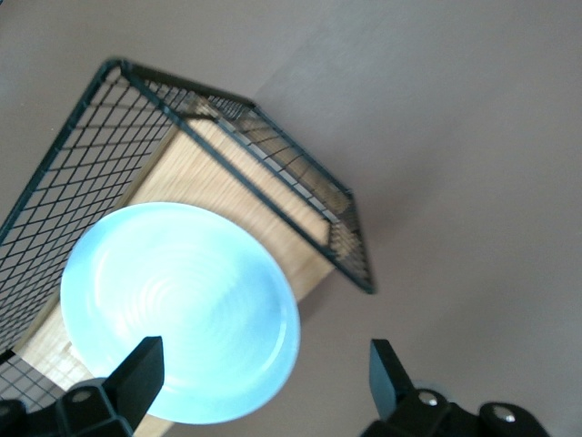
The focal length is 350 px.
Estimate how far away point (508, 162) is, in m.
0.374
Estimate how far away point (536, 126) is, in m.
0.361
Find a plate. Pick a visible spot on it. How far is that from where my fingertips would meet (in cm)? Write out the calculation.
Where the fingertips would meet: pixel (270, 348), depth ≈ 16.4 cm
Plate: pixel (170, 270), depth ≈ 25.8 cm
Ahead = object depth − fingertip depth = 25.8 − 16.4 = 9.4 cm
Right of the fingertips ≈ -7.9 cm
Down from the fingertips ≈ -2.2 cm
Distance = √(ahead² + right² + down²) = √(9.4² + (-7.9)² + (-2.2)²) = 12.5 cm
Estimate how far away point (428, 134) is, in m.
0.375
